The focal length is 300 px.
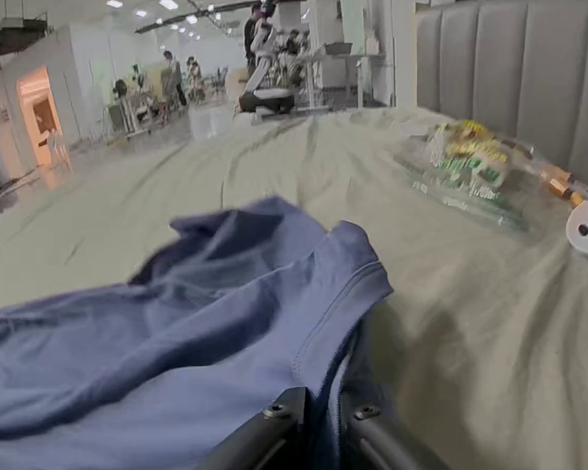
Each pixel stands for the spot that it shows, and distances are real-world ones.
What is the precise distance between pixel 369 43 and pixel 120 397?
3.844 meters

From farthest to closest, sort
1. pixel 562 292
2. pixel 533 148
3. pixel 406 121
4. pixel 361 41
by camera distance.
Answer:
1. pixel 361 41
2. pixel 406 121
3. pixel 533 148
4. pixel 562 292

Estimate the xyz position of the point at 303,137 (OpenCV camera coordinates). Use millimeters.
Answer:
(20, -232, 688)

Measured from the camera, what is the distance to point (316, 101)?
3.970 m

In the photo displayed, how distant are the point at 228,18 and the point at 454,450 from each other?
7.435 m

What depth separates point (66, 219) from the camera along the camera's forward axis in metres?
0.521

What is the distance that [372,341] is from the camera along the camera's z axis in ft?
0.662

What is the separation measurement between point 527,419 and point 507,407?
0.017 metres

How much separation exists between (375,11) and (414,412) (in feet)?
13.634

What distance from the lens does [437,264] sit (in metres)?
0.259

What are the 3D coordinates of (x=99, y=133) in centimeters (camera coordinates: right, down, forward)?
(-436.2, -233.8, 562.7)

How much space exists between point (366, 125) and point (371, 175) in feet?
1.165

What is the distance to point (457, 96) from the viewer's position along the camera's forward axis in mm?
679

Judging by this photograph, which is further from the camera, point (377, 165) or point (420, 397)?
point (377, 165)

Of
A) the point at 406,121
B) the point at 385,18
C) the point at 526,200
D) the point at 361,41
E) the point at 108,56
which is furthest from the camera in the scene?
the point at 108,56

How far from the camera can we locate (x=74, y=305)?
0.883ft

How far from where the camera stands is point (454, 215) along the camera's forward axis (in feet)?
1.066

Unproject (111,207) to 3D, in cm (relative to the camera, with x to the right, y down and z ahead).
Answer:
(-35.7, -6.1, 51.8)

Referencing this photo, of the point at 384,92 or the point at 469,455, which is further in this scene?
the point at 384,92

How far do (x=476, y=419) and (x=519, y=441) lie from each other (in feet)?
0.108

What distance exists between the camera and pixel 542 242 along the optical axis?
0.854 ft

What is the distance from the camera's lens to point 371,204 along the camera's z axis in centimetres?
37.2

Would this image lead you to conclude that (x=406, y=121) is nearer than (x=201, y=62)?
Yes
